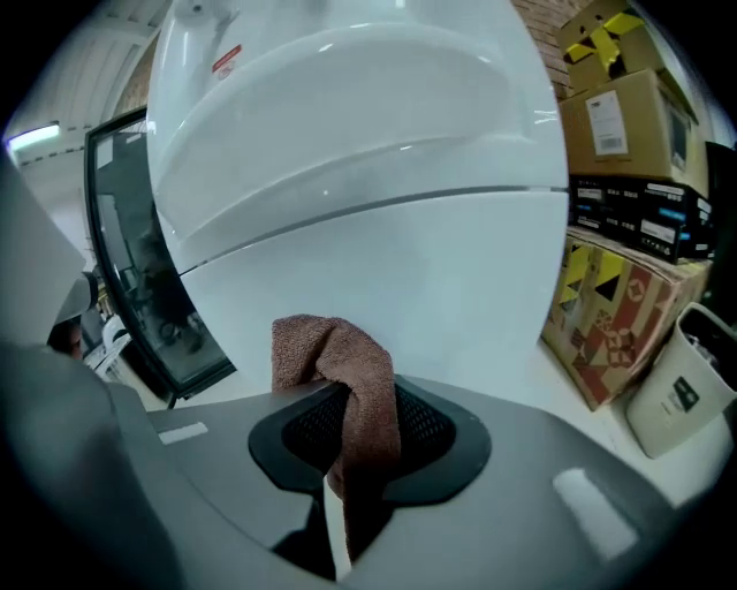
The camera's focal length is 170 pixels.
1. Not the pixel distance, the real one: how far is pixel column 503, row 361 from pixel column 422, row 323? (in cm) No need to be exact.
7
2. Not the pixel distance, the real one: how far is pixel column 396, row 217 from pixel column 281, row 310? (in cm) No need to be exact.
9
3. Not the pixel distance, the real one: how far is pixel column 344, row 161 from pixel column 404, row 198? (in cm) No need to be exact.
3
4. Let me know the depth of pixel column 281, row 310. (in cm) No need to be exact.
10
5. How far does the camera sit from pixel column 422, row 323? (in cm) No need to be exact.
9
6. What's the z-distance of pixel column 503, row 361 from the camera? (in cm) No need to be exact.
10
